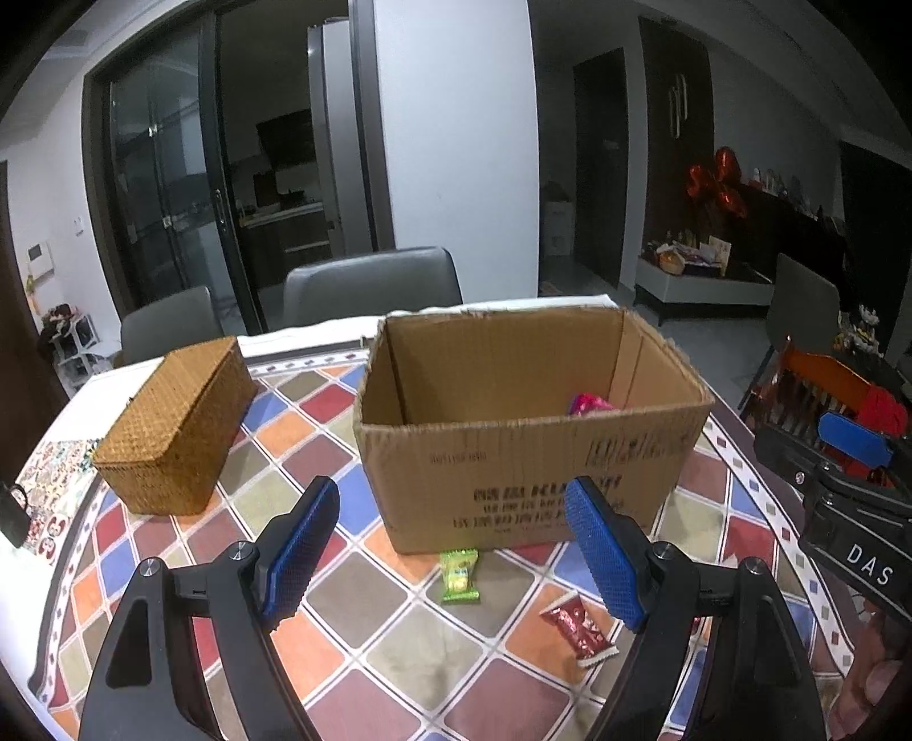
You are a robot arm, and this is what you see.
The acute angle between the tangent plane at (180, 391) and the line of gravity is 90 degrees.
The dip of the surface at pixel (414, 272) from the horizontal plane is 62 degrees.
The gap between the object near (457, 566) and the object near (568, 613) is 4.9 cm.
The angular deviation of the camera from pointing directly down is 56 degrees.
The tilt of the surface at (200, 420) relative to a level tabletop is 89 degrees.
